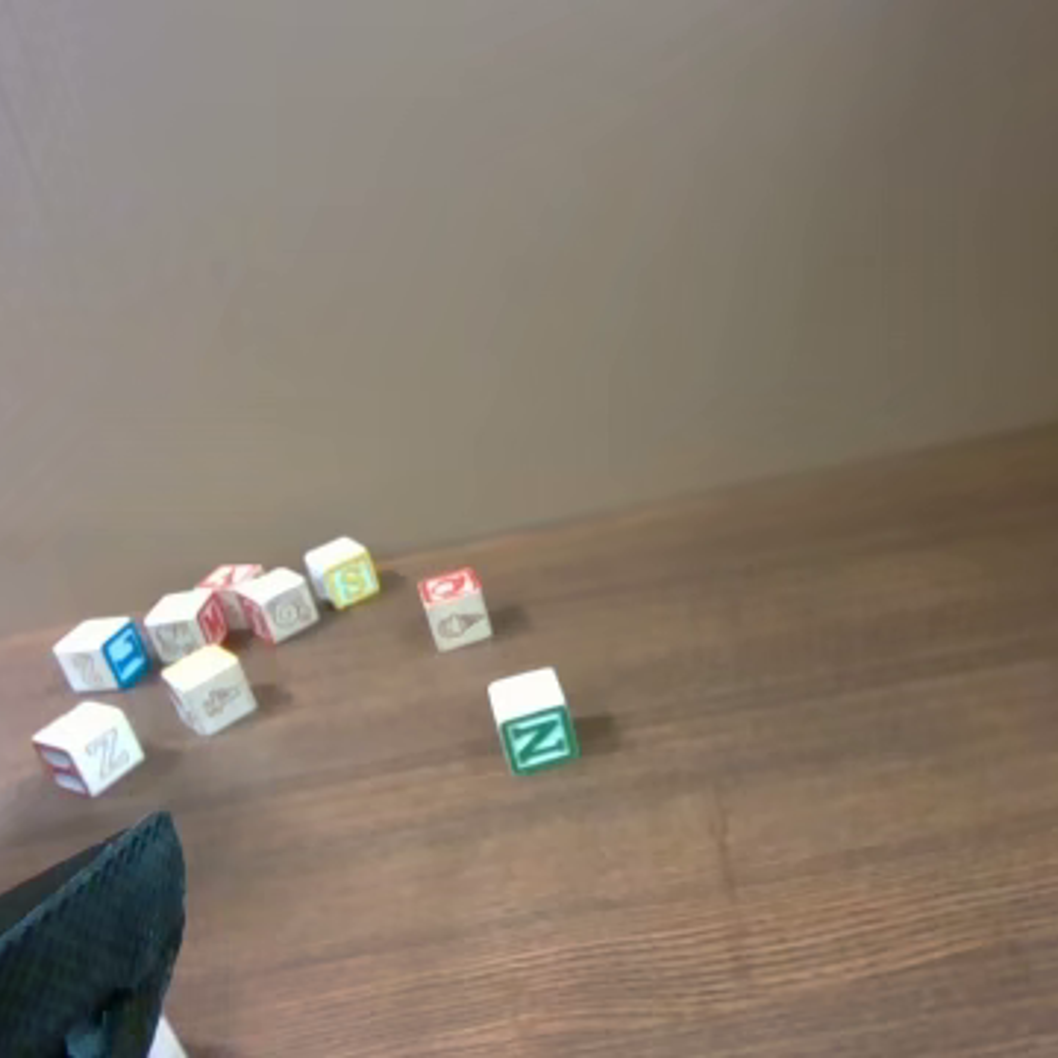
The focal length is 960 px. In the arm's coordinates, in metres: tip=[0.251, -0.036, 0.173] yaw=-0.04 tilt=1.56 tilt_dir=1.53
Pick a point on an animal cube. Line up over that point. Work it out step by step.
Animal cube: pixel (86, 747)
Spot straight below the gripper: below the picture
Error right in the picture: about -0.284 m
Error up in the picture: about 0.277 m
Picture right, in the arm's axes = (cos(yaw), sin(yaw)) = (cos(-0.04), sin(-0.04)) = (0.999, -0.040)
Picture up, in the arm's axes = (-sin(yaw), cos(yaw)) = (0.040, 0.999)
Move = error right * picture right + error up * picture up = -0.284 * (0.999, -0.040) + 0.277 * (0.040, 0.999) = (-0.273, 0.288) m
Target = tip + move = (0.251, -0.036) + (-0.273, 0.288) = (-0.022, 0.252) m
Length of the move = sqrt((-0.273)^2 + 0.288^2) = 0.397 m
Lined up before moving (within 0.02 m)? 0.397 >= 0.02, so no
